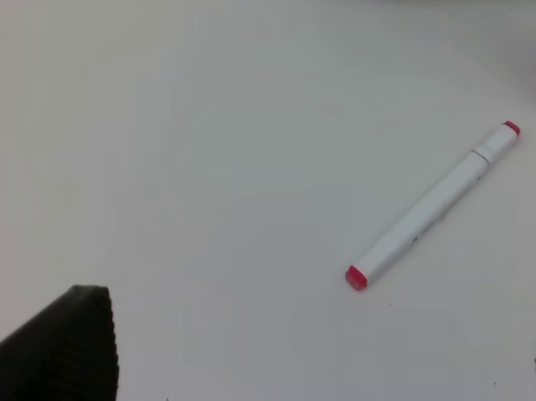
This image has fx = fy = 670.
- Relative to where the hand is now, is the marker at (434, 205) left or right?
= right
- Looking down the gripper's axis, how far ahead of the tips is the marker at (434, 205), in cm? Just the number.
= 23.6
